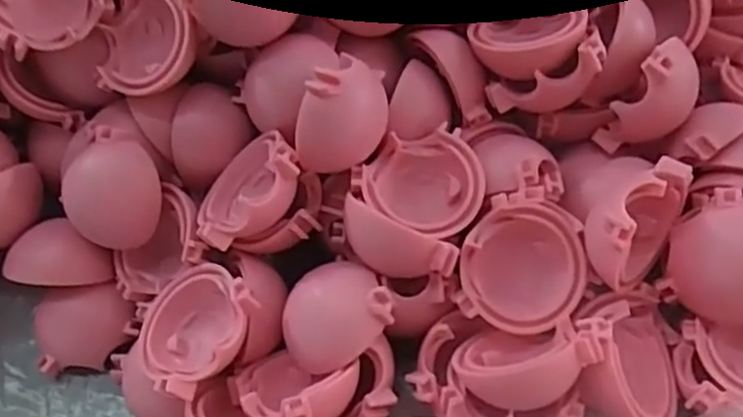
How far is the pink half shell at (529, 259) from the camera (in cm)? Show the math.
Opposite edges: (522, 201), (522, 335)
True size ≈ 3.3 cm
Apparent size = 335 − 201 = 134 px
Focal length ≈ 710 px
Distance = focal length × true size ÷ apparent size = 710 × 3.3 ÷ 134 = 17.5 cm
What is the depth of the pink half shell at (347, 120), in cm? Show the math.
Opposite edges: (340, 53), (340, 171)
True size ≈ 2.8 cm
Apparent size = 171 − 53 = 118 px
Distance = focal length × true size ÷ apparent size = 710 × 2.8 ÷ 118 = 16.8 cm
